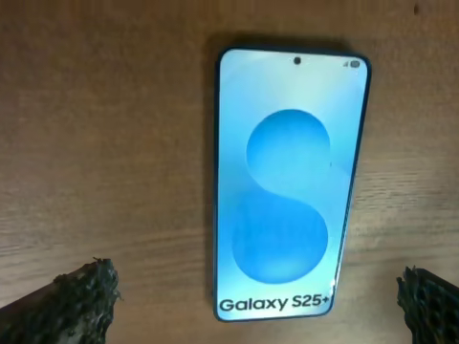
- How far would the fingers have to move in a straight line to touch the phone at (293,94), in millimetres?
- 91mm
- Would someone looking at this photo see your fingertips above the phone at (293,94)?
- no
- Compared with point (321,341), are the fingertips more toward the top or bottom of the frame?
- top
